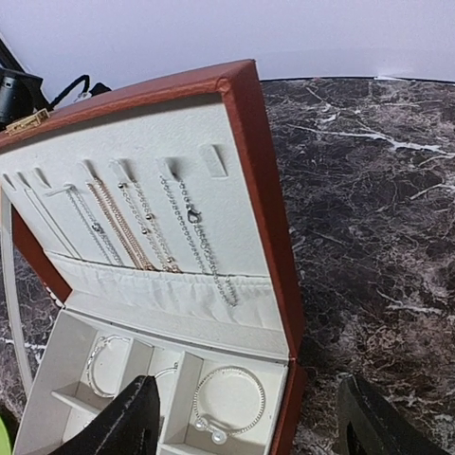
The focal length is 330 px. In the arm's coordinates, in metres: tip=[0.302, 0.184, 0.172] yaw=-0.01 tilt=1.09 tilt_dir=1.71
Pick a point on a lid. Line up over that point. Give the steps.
Lid: pixel (190, 132)
Where the gripper would land: (305, 413)
Error right in the image ≈ -0.016 m
Error up in the image ≈ 0.094 m
Image right, in the arm's axes = (cos(yaw), sin(yaw)) = (cos(-0.01), sin(-0.01)) = (1.000, -0.010)
Image up, in the arm's axes = (-sin(yaw), cos(yaw)) = (0.010, 1.000)
Move = error right × image right + error up × image up = -0.016 × (1.000, -0.010) + 0.094 × (0.010, 1.000) = (-0.015, 0.094) m
Target = tip + move = (0.302, 0.184) + (-0.015, 0.094) = (0.287, 0.278) m
Length of the move = √((-0.015)² + 0.094²) = 0.095 m
Lined up already (within 0.02 m)? 0.095 ≥ 0.02, so no
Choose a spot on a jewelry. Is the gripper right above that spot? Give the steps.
Jewelry: pixel (202, 424)
Where the gripper would land: (305, 413)
Error right in the image ≈ -0.084 m
Error up in the image ≈ -0.008 m
Image right, in the arm's axes = (cos(yaw), sin(yaw)) = (cos(-0.01), sin(-0.01)) = (1.000, -0.010)
Image up, in the arm's axes = (-sin(yaw), cos(yaw)) = (0.010, 1.000)
Move = error right × image right + error up × image up = -0.084 × (1.000, -0.010) + (-0.008) × (0.010, 1.000) = (-0.084, -0.007) m
Target = tip + move = (0.302, 0.184) + (-0.084, -0.007) = (0.218, 0.177) m
Length of the move = √((-0.084)² + (-0.007)²) = 0.084 m
Lined up (within 0.02 m)? 0.084 ≥ 0.02, so no
